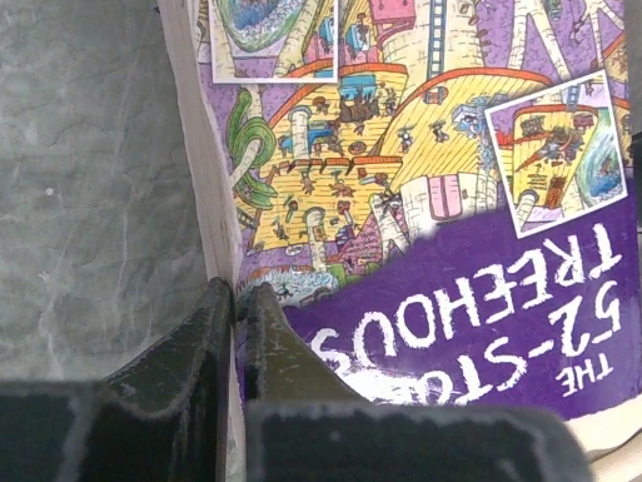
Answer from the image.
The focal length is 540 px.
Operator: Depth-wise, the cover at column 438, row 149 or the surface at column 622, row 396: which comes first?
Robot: The cover at column 438, row 149
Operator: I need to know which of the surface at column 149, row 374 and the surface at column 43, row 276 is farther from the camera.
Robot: The surface at column 43, row 276
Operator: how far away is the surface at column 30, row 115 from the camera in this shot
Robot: Around 4.9in
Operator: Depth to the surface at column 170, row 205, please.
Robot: Around 5.8in
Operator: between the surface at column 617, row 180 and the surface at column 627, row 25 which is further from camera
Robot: The surface at column 627, row 25
